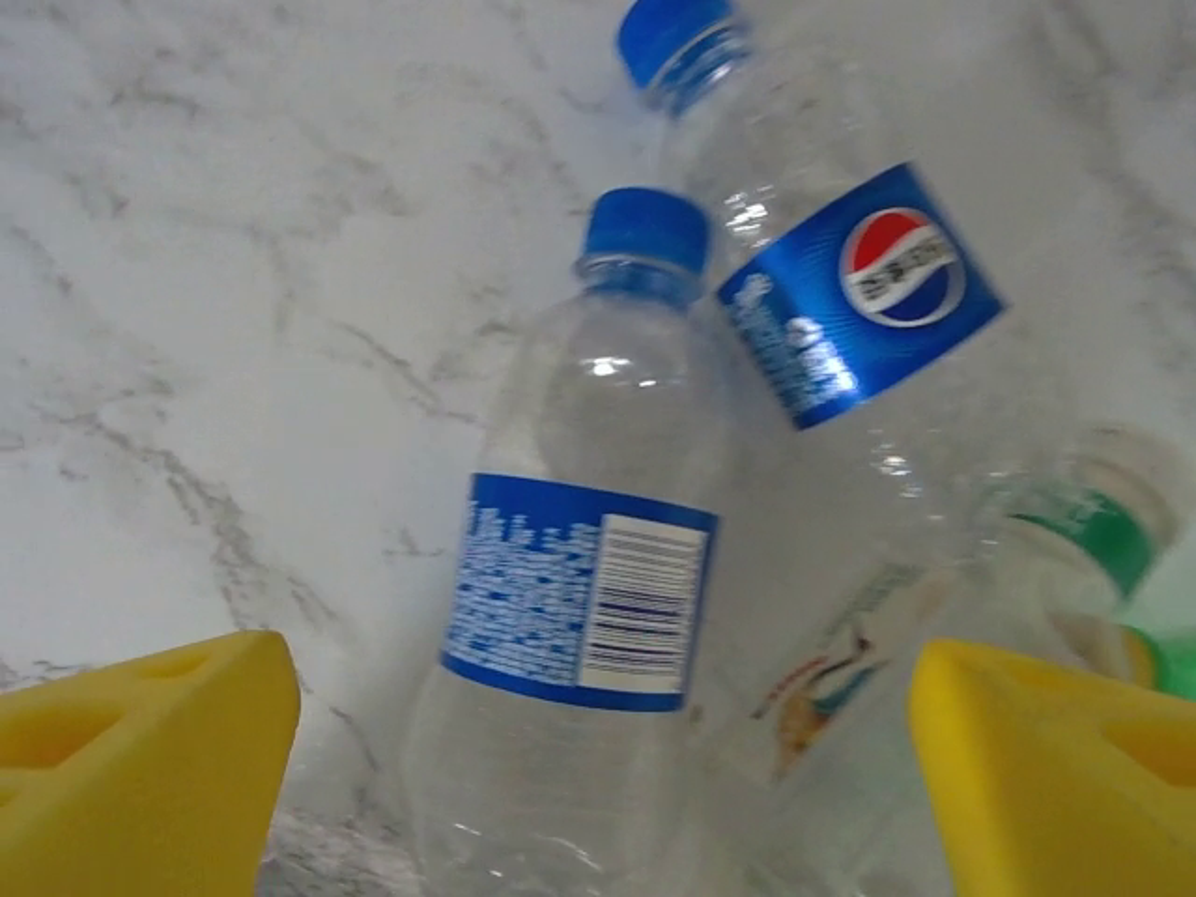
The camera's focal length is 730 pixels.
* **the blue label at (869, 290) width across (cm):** 5.1
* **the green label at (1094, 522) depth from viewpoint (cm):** 19.0
